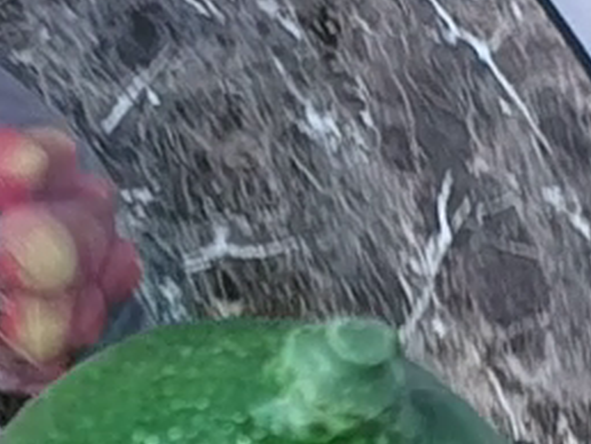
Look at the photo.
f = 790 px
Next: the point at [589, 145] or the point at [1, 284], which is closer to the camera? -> point at [1, 284]
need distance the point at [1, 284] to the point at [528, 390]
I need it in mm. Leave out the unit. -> 309
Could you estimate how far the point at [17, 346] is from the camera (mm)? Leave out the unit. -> 325
